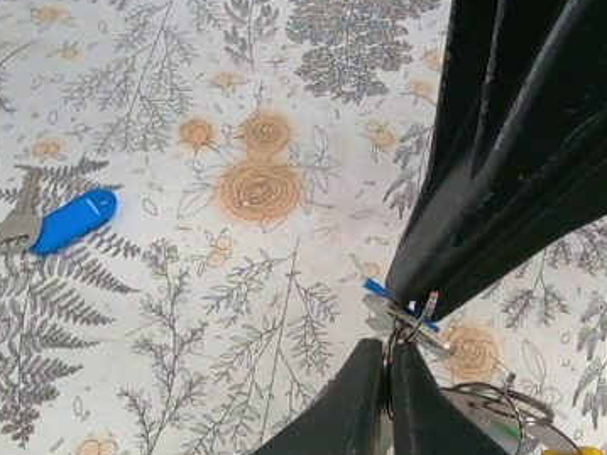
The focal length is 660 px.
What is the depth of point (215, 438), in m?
0.280
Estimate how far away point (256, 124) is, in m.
0.378
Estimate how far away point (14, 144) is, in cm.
35.8
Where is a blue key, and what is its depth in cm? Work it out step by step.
Location: (85, 213)
Edge pixels: (35, 242), (115, 196)
Apparent span = sqrt((115 - 35)^2 + (242 - 196)^2) = 92 px
Real span: about 4.4 cm
Depth = focal length * real span / apparent span = 660 * 4.4 / 92 = 31.6 cm
